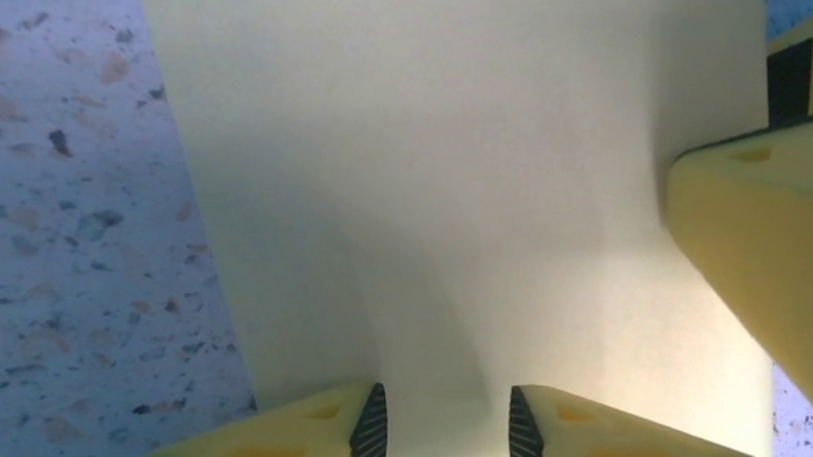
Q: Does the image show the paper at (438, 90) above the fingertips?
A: Yes.
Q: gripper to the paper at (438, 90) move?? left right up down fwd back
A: For the tool tip to get to the paper, move it 2 mm to the left, 50 mm up and 22 mm forward.
